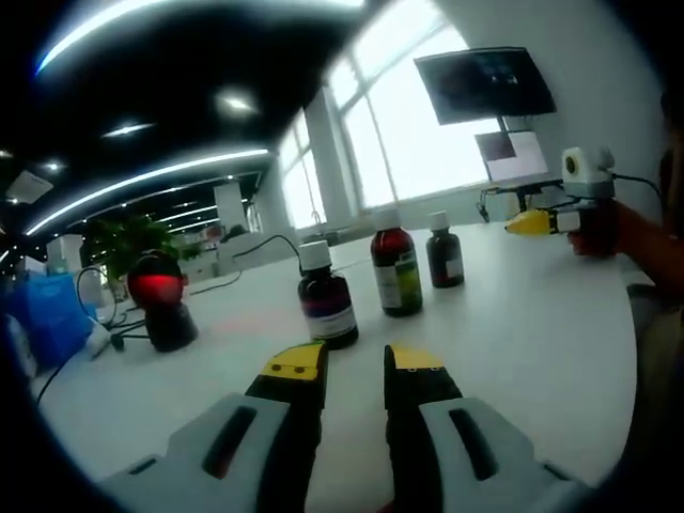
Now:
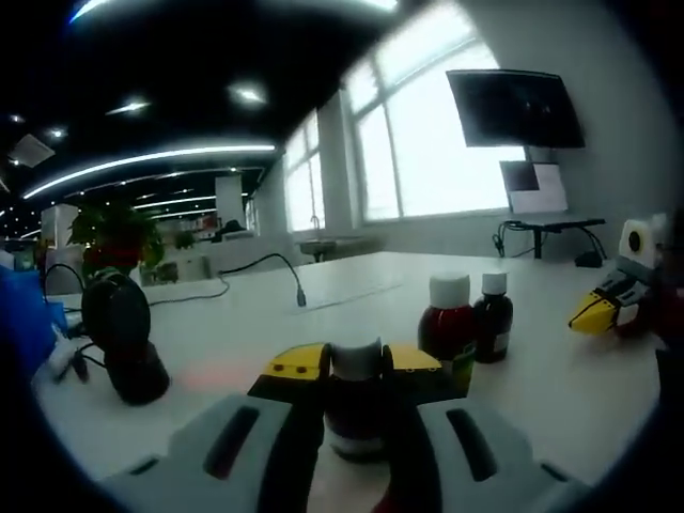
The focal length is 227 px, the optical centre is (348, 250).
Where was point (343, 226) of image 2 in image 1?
[343, 216]
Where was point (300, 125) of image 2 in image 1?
[290, 126]
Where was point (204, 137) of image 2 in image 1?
[198, 150]
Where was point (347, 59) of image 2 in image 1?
[326, 58]
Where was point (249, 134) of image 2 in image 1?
[241, 141]
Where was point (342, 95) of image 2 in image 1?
[326, 92]
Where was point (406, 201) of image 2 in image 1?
[398, 185]
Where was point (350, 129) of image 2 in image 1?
[337, 124]
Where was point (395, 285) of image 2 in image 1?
hidden
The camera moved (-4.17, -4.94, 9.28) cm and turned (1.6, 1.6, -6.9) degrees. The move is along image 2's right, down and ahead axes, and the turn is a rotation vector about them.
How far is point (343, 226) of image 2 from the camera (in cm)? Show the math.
Same point in image 1: (343, 216)
Lens distortion: small
With the camera's turn undone = (343, 216) rotated by (-1.6, -1.6, 6.9) degrees = (340, 222)
Shift in y = 222 - 226 = -4 px, too small to triangulate
Estimated depth: about 249.9 cm
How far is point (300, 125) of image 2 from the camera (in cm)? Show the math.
Same point in image 1: (290, 126)
Lens distortion: too large to triangulate
Estimated depth: about 321.1 cm
